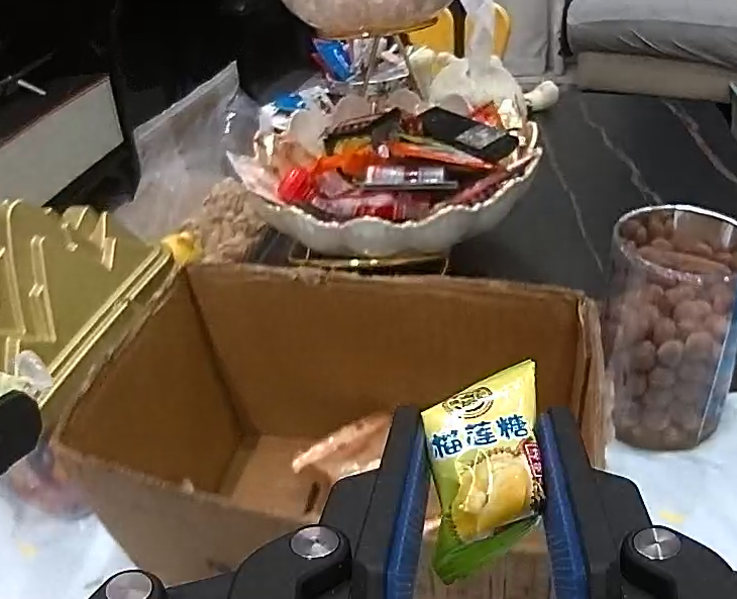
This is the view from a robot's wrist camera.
camera range to the yellow durian-candy packet @ (485, 457) (cm)	10.5
camera range to pixel (569, 562) (cm)	7.5
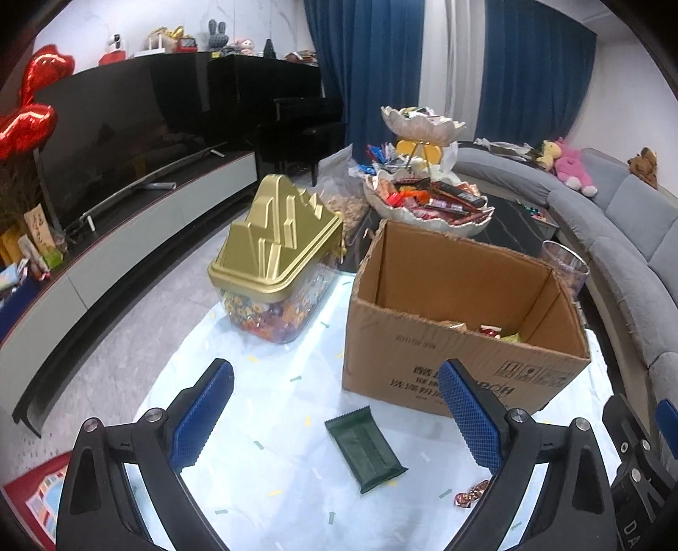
camera range to the white cloth @ (262, 424) (cm)	25.7
camera range to the shell tray @ (427, 204) (cm)	46.3
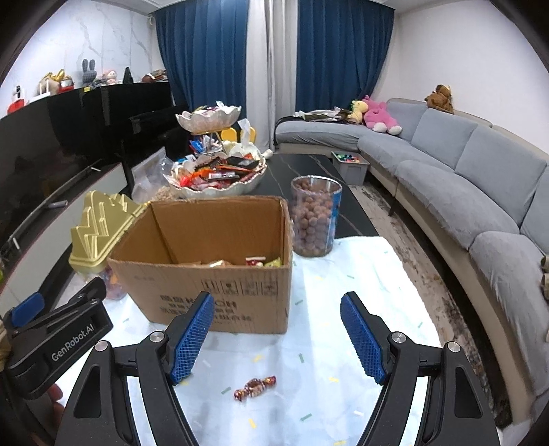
camera range to the box @ (206, 274) (cm)	20.5
camera range to pixel (137, 289) (cm)	22.9
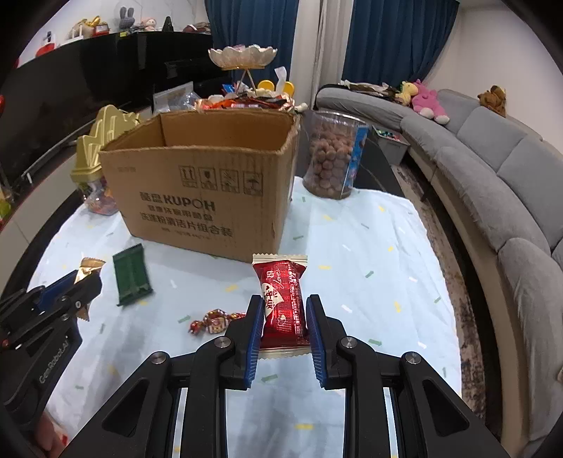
camera range to the red wrapped snack bar @ (283, 299) (cm)	11.1
camera range to pixel (221, 178) (cm)	17.9
